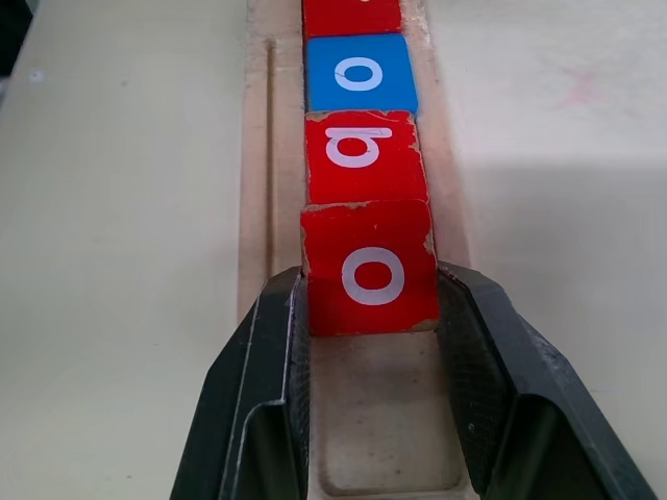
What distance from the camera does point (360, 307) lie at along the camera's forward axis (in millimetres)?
91

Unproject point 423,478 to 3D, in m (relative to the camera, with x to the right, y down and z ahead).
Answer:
(0.020, 0.049, 0.088)

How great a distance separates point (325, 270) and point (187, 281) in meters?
0.040

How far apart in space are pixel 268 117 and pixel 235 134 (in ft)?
0.037

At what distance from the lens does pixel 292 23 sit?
0.441ft

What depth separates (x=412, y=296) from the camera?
0.091 m

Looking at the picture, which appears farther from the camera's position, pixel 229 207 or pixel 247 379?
pixel 229 207

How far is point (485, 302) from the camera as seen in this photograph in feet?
0.244

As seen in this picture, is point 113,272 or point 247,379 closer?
point 247,379

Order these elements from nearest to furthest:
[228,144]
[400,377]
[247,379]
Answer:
1. [247,379]
2. [400,377]
3. [228,144]

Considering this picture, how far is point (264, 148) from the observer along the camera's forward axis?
0.391 feet

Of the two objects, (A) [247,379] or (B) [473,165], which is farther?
(B) [473,165]

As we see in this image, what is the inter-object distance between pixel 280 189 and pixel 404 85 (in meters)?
0.047

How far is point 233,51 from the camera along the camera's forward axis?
0.442 feet

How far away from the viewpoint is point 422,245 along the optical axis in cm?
9.3

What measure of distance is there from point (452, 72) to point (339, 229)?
7.1cm

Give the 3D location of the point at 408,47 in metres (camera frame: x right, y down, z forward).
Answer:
(0.025, -0.064, 0.129)

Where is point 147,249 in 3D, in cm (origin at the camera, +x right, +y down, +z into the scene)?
(-5.0, 0.0, 11.2)

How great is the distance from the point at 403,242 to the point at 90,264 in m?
0.085

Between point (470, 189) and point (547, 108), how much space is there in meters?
0.038

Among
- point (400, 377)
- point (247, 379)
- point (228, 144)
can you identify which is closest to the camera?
point (247, 379)

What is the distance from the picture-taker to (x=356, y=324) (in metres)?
0.090

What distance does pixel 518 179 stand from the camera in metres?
0.114
